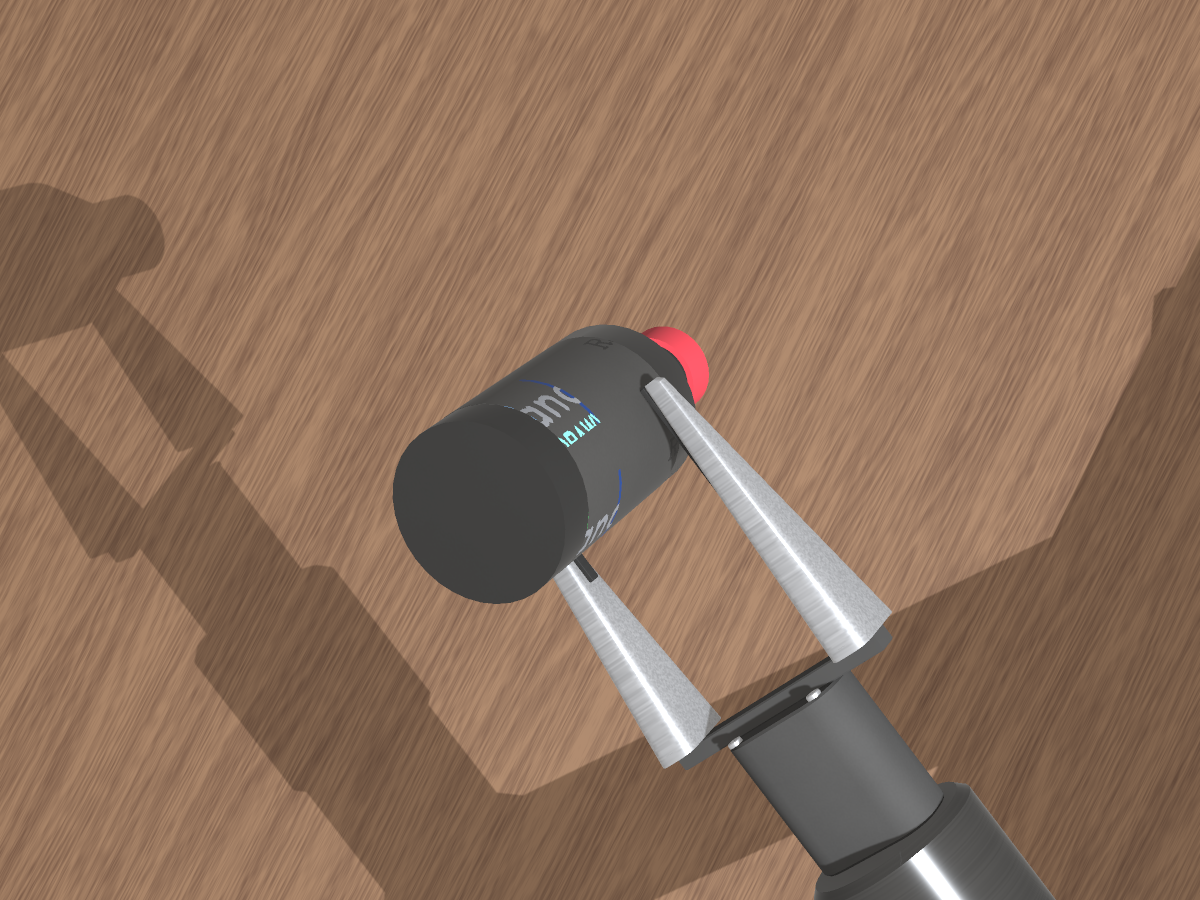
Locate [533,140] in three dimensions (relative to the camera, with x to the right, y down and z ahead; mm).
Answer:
(-49, -229, 1650)

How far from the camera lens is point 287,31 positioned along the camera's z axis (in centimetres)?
165.7

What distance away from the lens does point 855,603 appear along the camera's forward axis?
2.201 feet

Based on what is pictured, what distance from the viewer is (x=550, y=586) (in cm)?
162.3

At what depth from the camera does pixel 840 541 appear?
162.6 cm

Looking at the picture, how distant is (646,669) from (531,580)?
0.272ft

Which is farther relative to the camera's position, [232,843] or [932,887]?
[232,843]

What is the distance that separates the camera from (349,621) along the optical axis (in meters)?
1.621

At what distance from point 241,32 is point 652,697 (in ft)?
3.495

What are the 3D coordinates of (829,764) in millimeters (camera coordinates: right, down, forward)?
(70, 96, 682)

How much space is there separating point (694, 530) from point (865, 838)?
3.095 feet

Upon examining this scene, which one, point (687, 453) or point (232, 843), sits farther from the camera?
point (232, 843)

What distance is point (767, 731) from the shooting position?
687 mm

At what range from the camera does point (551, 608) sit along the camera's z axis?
162.2 cm

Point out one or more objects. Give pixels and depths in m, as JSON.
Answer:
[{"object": "bottle", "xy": [543, 461], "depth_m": 0.627}]

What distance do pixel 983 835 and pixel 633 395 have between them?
17.1 centimetres

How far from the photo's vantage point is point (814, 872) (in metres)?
1.607

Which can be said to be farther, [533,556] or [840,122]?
[840,122]
